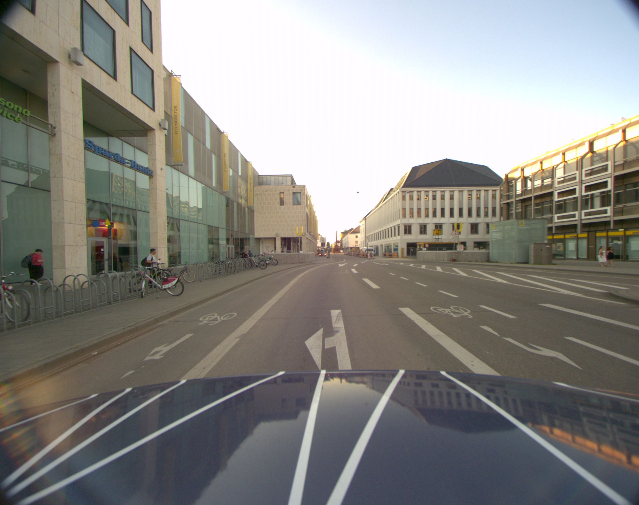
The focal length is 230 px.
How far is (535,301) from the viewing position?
6211mm

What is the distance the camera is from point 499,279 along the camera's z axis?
421 inches

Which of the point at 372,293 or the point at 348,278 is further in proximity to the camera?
the point at 348,278

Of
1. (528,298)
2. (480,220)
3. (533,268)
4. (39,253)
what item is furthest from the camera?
(480,220)

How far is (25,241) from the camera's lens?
1093cm

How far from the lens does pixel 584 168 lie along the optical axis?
78.5 feet

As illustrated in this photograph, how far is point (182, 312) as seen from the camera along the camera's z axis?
6221 mm

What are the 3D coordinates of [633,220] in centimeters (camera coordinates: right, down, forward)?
(2790, -286, 2015)

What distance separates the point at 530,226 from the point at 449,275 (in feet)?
49.2

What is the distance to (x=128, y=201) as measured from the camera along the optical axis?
16534 mm

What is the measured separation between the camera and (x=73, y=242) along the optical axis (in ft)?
32.3

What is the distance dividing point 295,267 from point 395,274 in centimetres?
1000

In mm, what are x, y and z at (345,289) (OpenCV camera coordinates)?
(1041, 1473, 9097)

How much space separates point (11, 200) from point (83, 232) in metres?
3.63

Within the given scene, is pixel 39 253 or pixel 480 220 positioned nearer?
pixel 39 253

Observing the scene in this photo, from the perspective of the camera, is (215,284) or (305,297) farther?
(215,284)

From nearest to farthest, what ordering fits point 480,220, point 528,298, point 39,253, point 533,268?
point 528,298
point 39,253
point 533,268
point 480,220

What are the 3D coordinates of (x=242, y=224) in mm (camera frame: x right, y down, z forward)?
(-14606, -5288, 44834)

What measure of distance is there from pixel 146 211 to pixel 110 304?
14117 mm

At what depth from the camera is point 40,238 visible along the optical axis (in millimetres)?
11470

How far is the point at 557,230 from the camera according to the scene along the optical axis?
26.5 metres

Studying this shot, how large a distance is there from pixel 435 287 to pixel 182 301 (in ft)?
29.3

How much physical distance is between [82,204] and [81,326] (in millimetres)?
7795
